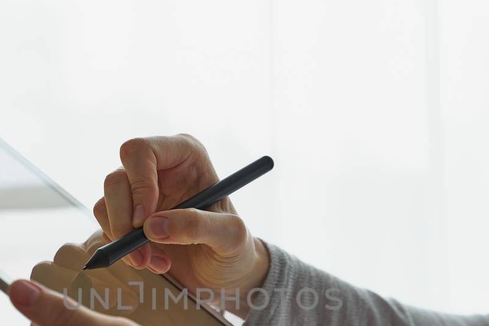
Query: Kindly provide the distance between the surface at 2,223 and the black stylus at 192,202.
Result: 0.123m.
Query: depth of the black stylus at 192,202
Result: 0.605m.
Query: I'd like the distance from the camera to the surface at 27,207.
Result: 0.570m.
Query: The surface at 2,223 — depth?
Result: 0.545m.
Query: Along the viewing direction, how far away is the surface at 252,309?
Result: 0.613m.
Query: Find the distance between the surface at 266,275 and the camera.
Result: 0.627m.
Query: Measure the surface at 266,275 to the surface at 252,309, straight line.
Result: 0.028m.
